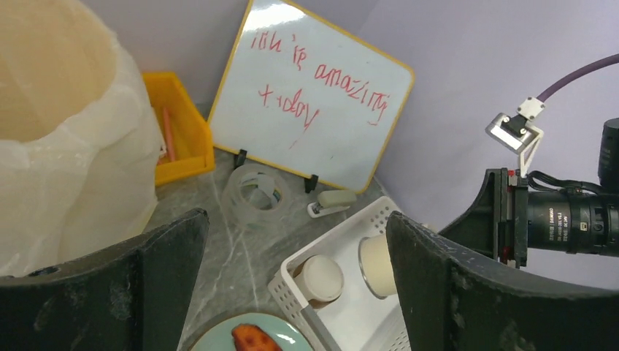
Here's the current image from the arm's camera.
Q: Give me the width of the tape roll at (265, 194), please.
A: 0.105 m.
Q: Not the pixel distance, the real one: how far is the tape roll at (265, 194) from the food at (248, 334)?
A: 0.249 m.
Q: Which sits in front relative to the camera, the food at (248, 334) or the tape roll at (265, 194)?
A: The food.
